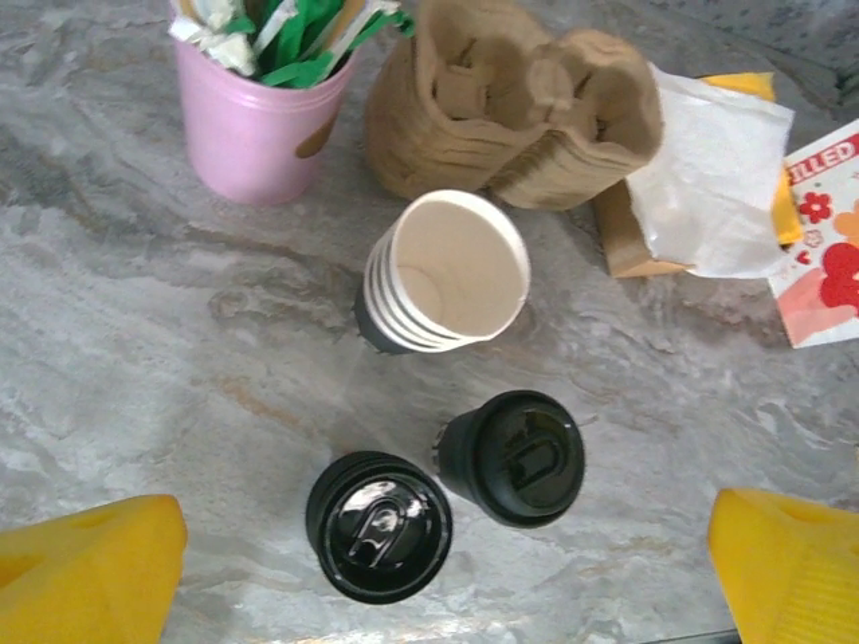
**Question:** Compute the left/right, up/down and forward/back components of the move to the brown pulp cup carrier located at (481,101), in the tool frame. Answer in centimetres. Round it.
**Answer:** You'd move 3 cm to the right, 5 cm up and 36 cm forward.

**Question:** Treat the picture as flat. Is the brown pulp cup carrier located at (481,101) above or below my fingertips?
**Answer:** The brown pulp cup carrier located at (481,101) appears above the fingertips in the picture.

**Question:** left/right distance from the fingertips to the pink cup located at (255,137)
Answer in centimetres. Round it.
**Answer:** Probably 12 cm to the left.

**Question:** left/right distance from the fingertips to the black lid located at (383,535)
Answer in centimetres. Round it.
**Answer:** Probably 4 cm to the left.

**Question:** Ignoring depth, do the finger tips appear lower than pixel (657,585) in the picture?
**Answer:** No.

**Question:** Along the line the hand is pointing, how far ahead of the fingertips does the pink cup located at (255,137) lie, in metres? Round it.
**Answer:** Something like 0.28 m.

